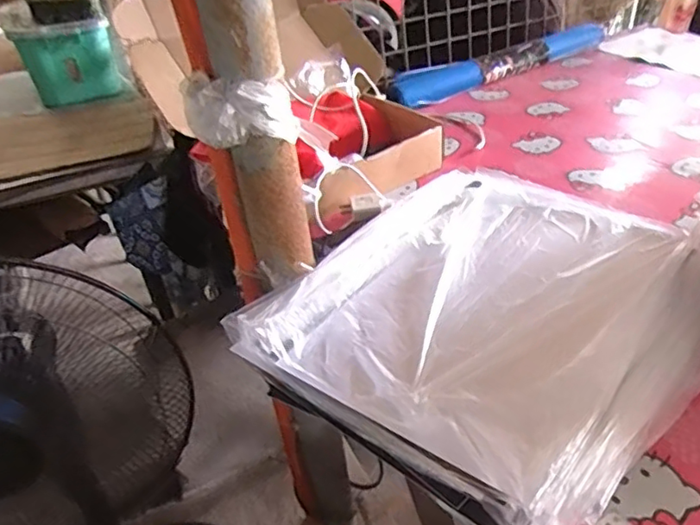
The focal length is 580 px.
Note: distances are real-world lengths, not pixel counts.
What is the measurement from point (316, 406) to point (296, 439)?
0.257 m

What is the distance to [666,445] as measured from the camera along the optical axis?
18.01 inches

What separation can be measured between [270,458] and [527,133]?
1016mm

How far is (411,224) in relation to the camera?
0.659 metres

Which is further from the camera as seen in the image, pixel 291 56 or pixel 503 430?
pixel 291 56

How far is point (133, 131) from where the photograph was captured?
152.0 centimetres

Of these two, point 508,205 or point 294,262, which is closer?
point 294,262

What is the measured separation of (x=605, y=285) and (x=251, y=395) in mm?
1060

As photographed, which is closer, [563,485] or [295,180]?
[563,485]

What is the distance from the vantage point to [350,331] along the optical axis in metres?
0.546

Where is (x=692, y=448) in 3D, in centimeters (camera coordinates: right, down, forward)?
(28.8, 15.7, 45.6)

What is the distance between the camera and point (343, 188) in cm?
80.4

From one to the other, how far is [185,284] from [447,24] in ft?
2.494

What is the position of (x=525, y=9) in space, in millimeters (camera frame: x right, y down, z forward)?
(398, -571, 1320)

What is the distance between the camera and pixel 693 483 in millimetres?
435

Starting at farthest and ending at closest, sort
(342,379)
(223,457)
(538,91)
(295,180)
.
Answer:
(223,457) → (538,91) → (295,180) → (342,379)

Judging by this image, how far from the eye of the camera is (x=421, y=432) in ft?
1.436

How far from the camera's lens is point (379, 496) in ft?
3.639

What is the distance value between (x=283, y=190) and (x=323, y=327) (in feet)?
0.434

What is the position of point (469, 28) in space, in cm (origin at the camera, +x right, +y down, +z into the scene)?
(26.3, -51.0, 128.6)

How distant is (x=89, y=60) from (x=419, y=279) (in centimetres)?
141.9

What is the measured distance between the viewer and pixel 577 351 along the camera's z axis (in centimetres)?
47.6

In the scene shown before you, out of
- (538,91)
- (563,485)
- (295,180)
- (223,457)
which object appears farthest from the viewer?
(223,457)
